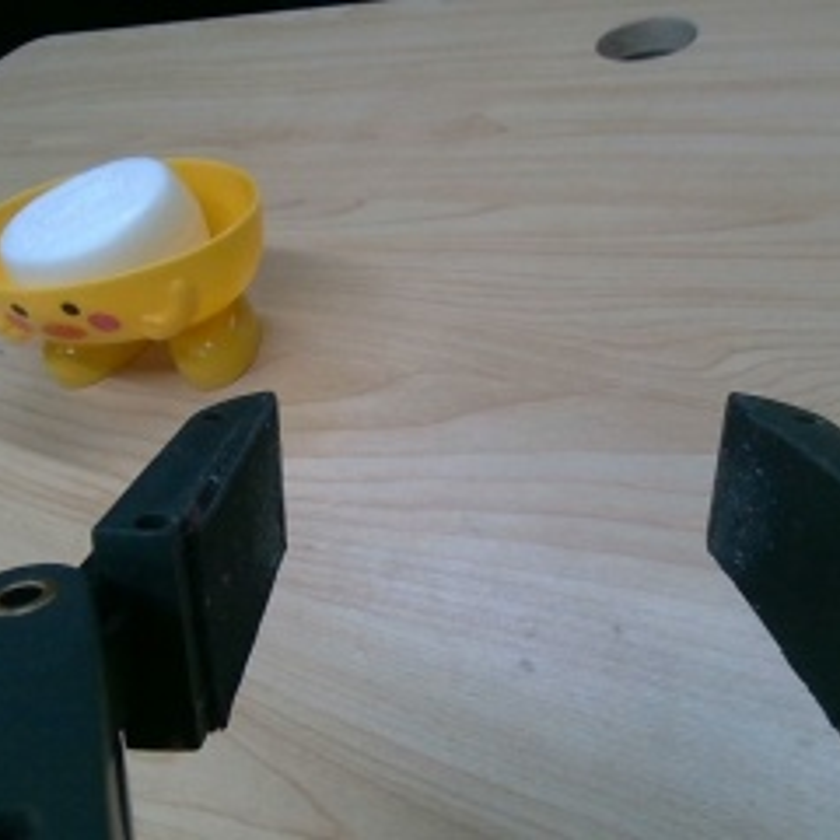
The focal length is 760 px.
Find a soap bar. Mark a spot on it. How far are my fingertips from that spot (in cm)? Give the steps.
Where the fingertips would meet: at (496, 464), depth ≈ 11.2 cm
Soap bar: at (113, 218), depth ≈ 24.0 cm
Ahead = object depth − fingertip depth = 24.0 − 11.2 = 12.8 cm
Right of the fingertips ≈ -11.1 cm
Down from the fingertips ≈ -7.0 cm
Straight-line distance = √(ahead² + right² + down²) = √(12.8² + (-11.1)² + (-7.0)²) = 18.3 cm
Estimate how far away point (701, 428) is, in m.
0.210
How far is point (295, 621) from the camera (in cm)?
19.8
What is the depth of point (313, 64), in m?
0.460
